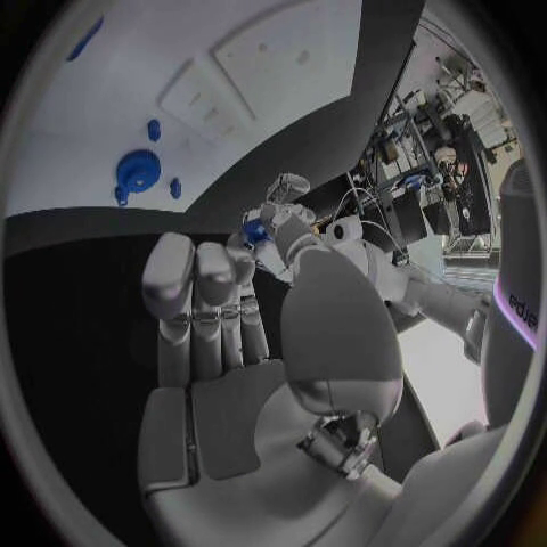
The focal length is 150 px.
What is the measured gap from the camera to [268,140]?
0.23m

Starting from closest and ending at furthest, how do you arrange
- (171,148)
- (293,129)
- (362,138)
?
(171,148) → (293,129) → (362,138)

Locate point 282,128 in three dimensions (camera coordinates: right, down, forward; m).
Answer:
(0.020, -0.194, 0.214)

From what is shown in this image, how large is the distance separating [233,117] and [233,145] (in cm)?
5.2

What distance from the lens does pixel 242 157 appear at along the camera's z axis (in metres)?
0.25

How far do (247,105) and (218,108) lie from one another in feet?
0.13

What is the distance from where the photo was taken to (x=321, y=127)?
24.4 cm

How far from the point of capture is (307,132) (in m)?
0.25

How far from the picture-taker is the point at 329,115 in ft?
0.71

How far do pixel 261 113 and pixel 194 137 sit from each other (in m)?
0.09

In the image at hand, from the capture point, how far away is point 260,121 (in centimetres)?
18.2

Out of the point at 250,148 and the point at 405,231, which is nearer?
the point at 250,148

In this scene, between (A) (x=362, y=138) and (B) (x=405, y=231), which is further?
(B) (x=405, y=231)

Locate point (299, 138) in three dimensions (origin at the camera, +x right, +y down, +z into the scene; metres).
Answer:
(0.058, -0.216, 0.261)

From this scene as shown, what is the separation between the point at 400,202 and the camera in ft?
2.61

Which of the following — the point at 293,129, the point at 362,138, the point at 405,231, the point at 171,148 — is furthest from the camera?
the point at 405,231

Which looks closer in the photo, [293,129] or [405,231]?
[293,129]

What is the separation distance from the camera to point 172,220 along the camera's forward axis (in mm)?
325

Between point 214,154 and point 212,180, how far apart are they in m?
0.07

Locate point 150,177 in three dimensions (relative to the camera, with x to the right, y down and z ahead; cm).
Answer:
(-15.7, -10.0, 15.0)

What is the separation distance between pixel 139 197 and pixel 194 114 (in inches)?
5.98

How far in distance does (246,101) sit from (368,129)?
0.34 metres

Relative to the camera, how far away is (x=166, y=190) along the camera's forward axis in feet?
0.71
